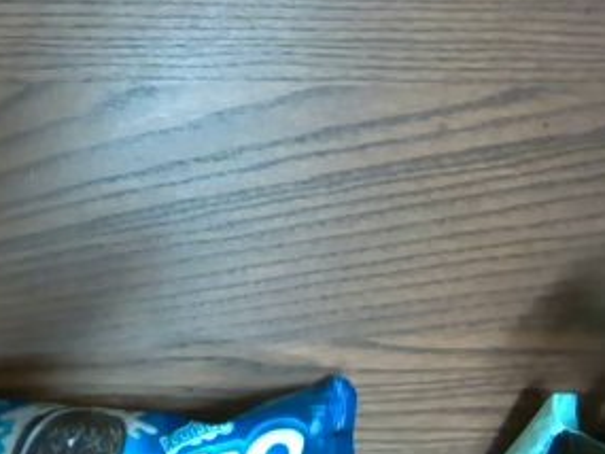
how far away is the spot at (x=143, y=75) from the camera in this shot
Around 29.7 cm.
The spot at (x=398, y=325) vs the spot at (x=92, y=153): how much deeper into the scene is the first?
The gap is 5.8 cm.
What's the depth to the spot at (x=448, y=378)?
It's roughly 36.4 cm from the lens.
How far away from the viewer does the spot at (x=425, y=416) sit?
The camera is 36.2 cm from the spot at (x=425, y=416).
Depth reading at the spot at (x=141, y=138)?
29.9 cm.
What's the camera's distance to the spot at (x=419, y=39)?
Maybe 33.8 cm.
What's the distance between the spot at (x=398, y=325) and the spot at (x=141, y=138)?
Around 15.4 cm.
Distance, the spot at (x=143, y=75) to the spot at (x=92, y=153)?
It's about 4.1 cm.
